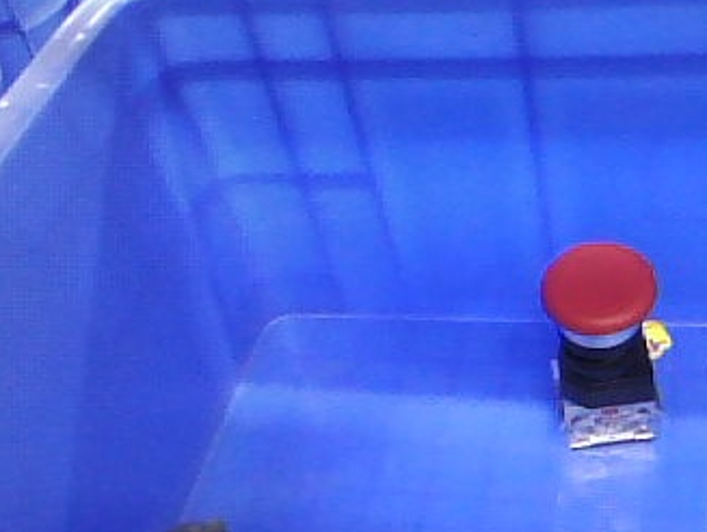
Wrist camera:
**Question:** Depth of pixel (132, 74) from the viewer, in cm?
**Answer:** 36.6 cm.

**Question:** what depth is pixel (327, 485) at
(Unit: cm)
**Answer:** 39.4 cm.

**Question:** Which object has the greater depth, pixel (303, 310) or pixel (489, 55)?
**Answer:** Pixel (303, 310).

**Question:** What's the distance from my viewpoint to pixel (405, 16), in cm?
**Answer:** 33.9 cm.

